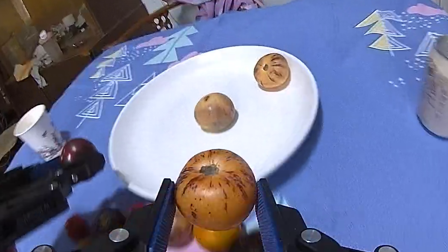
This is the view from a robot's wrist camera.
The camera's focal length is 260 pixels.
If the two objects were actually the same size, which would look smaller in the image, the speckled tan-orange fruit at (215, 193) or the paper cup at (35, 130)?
the paper cup
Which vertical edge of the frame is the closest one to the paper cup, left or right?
left
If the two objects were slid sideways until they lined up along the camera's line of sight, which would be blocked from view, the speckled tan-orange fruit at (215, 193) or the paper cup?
the paper cup
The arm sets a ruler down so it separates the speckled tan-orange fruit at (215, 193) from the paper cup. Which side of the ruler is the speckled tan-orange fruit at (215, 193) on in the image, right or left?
right
